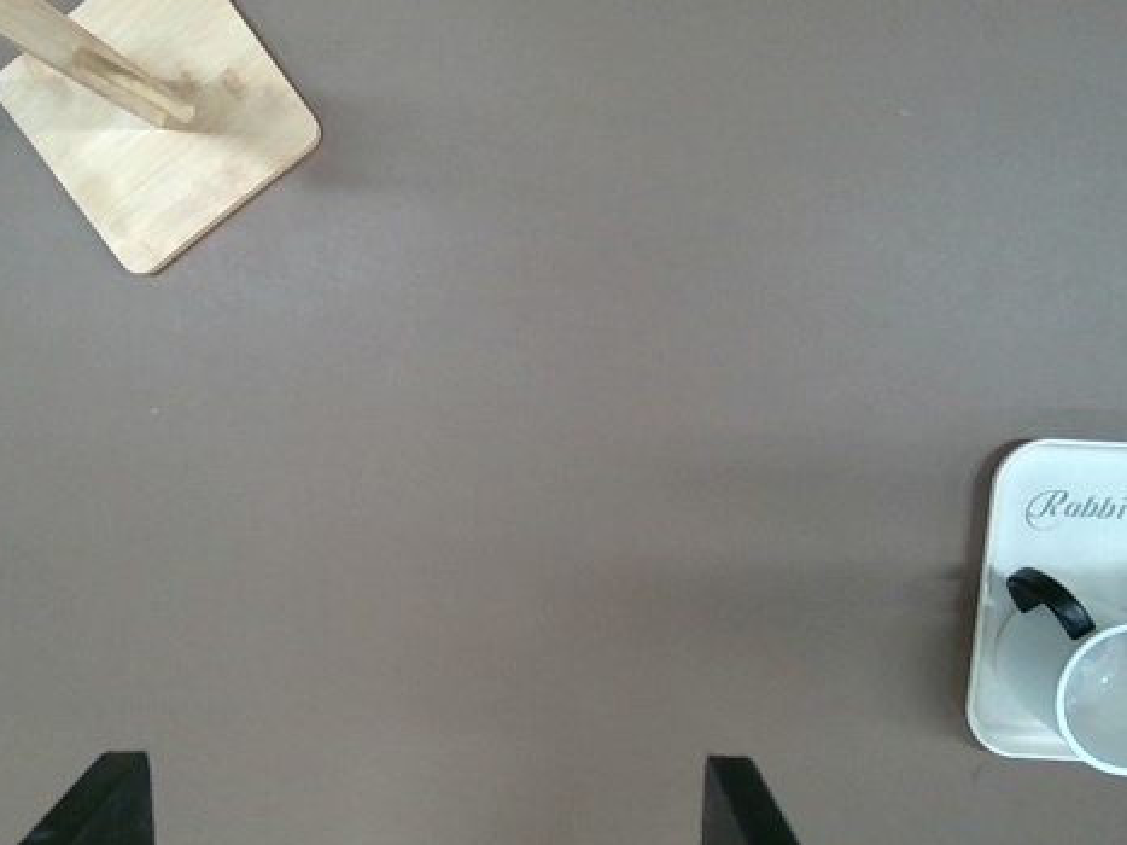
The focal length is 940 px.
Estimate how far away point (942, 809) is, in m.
0.655
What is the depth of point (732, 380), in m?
0.625
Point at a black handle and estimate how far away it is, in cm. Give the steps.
Pixel: (1034, 590)
Edge pixels: (1007, 579), (1094, 625)
Span in the image = sqrt((1094 - 1007)**2 + (625 - 579)**2) = 98 px
True span ~ 5.9 cm
Depth = focal length * true span / span in the image = 940 * 5.9 / 98 = 56.6 cm
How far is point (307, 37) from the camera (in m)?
0.609
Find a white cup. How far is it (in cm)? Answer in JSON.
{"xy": [1123, 684], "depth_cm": 62.7}
